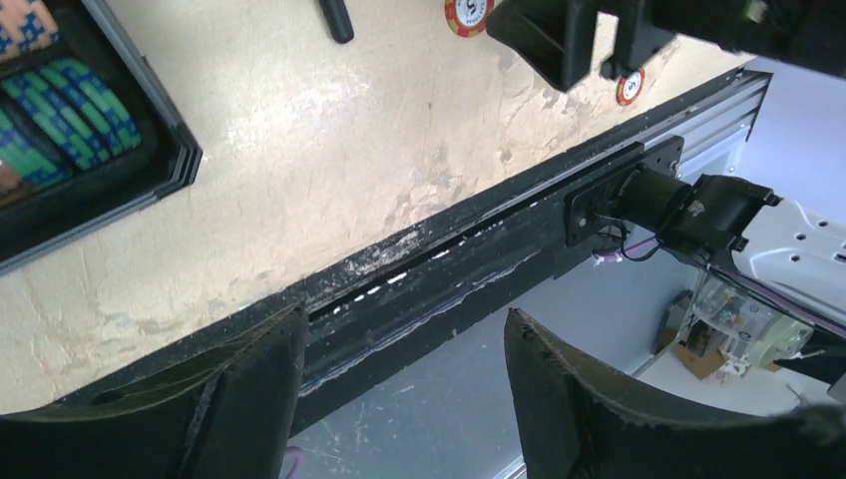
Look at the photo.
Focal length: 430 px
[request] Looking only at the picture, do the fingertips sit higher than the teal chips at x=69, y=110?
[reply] No.
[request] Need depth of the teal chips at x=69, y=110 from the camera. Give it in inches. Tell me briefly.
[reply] Approximately 6.4 in.
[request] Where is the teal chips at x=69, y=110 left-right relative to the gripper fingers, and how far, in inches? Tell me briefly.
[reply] It comes to 5.1 in to the left.
